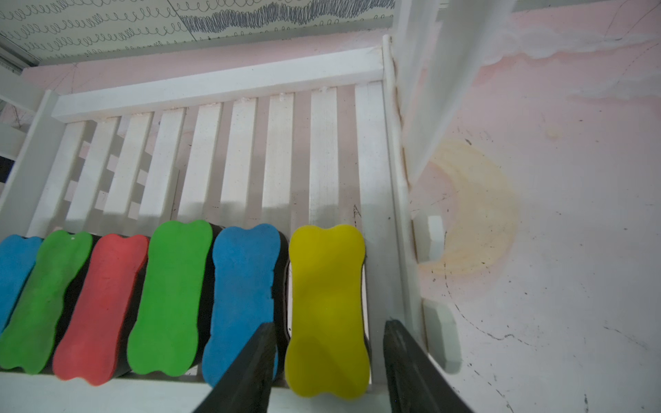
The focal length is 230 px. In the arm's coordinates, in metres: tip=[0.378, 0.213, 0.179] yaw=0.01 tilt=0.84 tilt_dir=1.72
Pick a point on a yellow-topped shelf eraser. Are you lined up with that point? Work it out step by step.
Yellow-topped shelf eraser: at (326, 311)
Going straight down, the gripper lands at: (331, 330)
Error right in the image ≈ -0.003 m
Error up in the image ≈ 0.008 m
Image right, in the arm's axes = (cos(yaw), sin(yaw)) = (cos(0.01), sin(0.01)) = (1.000, 0.010)
Image up, in the arm's axes = (-sin(yaw), cos(yaw)) = (-0.010, 1.000)
Move = error right * image right + error up * image up = -0.003 * (1.000, 0.010) + 0.008 * (-0.010, 1.000) = (-0.003, 0.008) m
New position = tip + move = (0.378, 0.213) + (-0.003, 0.008) = (0.375, 0.221) m
Distance to move = sqrt((-0.003)^2 + 0.008^2) = 0.009 m
Lined up (within 0.02 m)? 0.009 < 0.02, so yes
